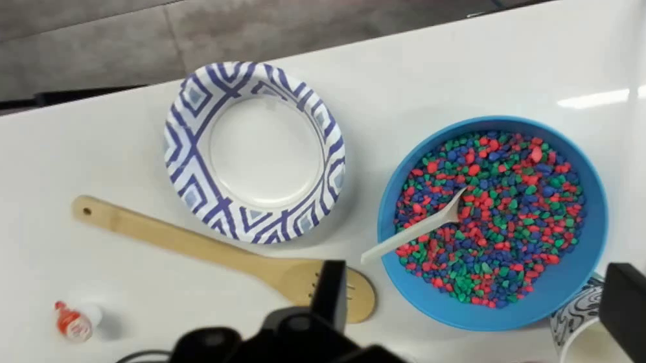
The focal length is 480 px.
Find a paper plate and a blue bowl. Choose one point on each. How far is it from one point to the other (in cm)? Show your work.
Paper plate: at (256, 157), depth ≈ 42.1 cm
Blue bowl: at (564, 277), depth ≈ 38.7 cm
Offset across the image ≈ 28.0 cm
Depth offset = 42.1 - 38.7 = 3.4 cm
Straight-line distance = √(offset across the image² + depth offset²) = √(28.0² + 3.4²) = 28.2 cm
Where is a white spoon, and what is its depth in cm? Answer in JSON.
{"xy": [446, 216], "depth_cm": 39.1}
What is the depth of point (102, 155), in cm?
43.4
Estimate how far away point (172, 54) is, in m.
1.225
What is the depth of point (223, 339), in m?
0.110
